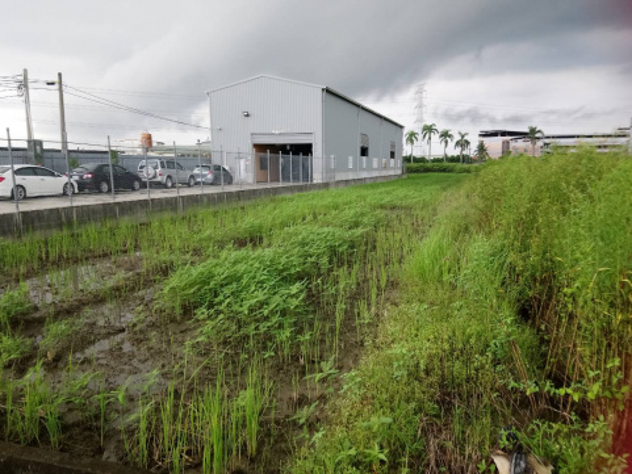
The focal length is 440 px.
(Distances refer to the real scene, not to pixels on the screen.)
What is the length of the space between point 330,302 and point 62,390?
9.13 feet

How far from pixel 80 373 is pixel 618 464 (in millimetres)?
3608

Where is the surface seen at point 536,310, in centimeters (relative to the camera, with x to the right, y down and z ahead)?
(207, 69, 406)

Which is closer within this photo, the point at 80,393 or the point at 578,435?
the point at 578,435

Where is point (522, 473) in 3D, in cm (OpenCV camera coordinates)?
(97, 111, 204)

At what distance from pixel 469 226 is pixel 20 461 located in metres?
6.94

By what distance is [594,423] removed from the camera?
2362 mm

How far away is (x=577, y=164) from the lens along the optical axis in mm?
4592

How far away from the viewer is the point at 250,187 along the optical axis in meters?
23.2

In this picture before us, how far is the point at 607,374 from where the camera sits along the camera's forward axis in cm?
242

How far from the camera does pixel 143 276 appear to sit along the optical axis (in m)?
6.25

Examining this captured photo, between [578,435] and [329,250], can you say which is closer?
[578,435]

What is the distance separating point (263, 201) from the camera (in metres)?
16.1

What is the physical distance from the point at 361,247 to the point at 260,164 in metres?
21.3

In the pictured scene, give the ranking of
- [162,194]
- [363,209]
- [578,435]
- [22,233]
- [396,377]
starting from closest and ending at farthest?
[578,435] → [396,377] → [22,233] → [363,209] → [162,194]

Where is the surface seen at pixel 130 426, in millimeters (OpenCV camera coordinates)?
(-1221, 1247, 2883)

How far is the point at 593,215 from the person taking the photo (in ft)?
9.14

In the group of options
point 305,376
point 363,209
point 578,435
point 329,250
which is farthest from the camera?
point 363,209

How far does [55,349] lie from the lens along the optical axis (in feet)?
12.9

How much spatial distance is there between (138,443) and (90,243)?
6.52m

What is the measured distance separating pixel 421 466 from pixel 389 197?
14.4m

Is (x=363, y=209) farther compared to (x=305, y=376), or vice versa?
(x=363, y=209)

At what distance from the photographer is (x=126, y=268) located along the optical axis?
6.73 meters
